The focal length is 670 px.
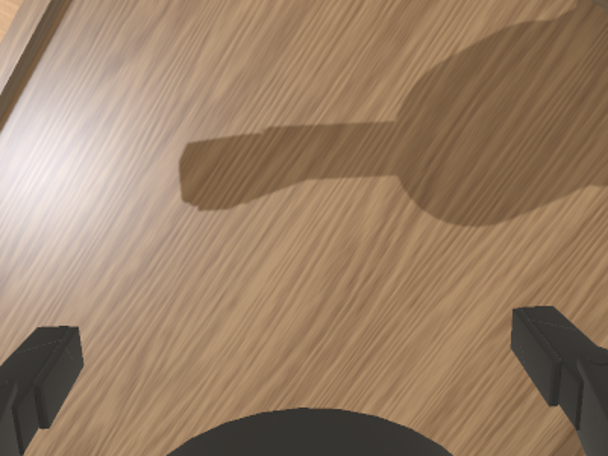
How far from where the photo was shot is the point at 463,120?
0.23 meters

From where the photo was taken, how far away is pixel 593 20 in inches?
8.93

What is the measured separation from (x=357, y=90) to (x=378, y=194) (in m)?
0.04

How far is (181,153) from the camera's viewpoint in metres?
0.23

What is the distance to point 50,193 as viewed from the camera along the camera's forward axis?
9.30 inches

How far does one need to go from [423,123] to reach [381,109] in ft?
0.05

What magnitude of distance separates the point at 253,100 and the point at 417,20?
62 millimetres

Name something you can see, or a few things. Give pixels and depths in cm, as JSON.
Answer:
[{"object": "tray", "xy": [319, 165], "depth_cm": 23.8}]

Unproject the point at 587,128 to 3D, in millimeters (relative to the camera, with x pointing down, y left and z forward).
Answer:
(-36, -101, 238)

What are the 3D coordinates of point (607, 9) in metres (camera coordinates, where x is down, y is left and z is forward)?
(-0.074, -0.102, 0.224)

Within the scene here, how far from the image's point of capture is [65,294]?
0.814ft

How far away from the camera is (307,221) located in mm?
244

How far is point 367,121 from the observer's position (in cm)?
23.4

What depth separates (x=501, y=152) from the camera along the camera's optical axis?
0.786 ft
